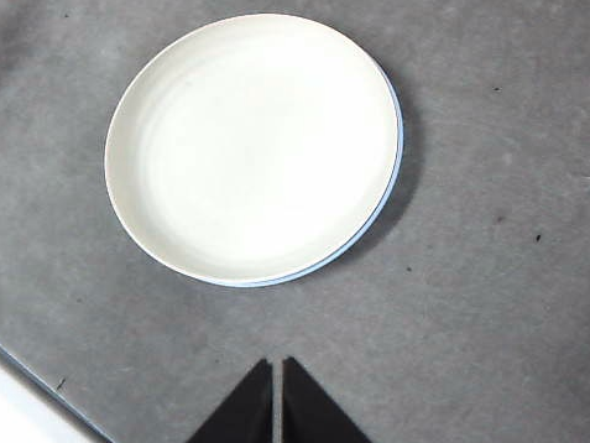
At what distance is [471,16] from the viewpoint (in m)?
0.414

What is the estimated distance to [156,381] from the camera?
1.214 ft

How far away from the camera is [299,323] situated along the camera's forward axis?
1.191 ft

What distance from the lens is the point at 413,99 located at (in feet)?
1.314

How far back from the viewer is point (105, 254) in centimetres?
41.4

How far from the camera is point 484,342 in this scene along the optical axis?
33.3 centimetres

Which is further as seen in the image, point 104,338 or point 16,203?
point 16,203

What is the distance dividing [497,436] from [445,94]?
0.224m

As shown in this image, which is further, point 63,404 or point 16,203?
point 16,203

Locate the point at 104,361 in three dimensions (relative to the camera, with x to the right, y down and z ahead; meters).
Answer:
(-0.133, 0.098, 0.383)

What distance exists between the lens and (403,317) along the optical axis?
34.8 cm

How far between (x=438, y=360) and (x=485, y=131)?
0.507 feet

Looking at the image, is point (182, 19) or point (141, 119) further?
point (182, 19)

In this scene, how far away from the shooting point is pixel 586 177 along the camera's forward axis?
353mm

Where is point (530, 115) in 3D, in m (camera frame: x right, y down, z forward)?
(0.153, -0.069, 0.376)

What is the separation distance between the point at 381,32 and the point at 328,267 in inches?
7.34

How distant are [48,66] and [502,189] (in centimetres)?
38.9
